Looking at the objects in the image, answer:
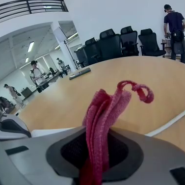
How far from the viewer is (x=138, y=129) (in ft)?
0.39

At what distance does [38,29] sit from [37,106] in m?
3.57

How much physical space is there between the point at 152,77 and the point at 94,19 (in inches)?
115.97

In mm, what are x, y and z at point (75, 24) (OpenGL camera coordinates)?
(-708, 2733, -2330)

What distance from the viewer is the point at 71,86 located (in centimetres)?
41.0

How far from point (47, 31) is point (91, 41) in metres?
2.57

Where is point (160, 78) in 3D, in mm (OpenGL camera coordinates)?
(236, 48, -201)

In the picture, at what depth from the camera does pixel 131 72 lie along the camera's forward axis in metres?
0.30

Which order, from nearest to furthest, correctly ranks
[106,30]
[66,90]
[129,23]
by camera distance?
[66,90], [106,30], [129,23]

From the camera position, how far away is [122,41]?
1646mm

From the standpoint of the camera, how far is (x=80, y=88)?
344mm

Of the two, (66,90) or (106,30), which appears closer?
(66,90)

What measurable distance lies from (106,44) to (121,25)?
1.14 meters

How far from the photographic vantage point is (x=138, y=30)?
1525mm

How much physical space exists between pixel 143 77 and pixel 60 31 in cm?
232.5

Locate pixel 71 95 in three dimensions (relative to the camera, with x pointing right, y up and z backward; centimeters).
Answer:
(-9.0, -1.3, -31.8)

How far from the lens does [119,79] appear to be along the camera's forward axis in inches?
11.45

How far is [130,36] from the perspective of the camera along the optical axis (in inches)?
57.14

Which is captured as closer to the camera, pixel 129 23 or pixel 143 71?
pixel 143 71

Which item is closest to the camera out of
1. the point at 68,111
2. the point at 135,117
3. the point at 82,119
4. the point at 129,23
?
the point at 135,117

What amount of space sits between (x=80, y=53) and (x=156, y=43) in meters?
2.33

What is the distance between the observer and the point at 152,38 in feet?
4.49
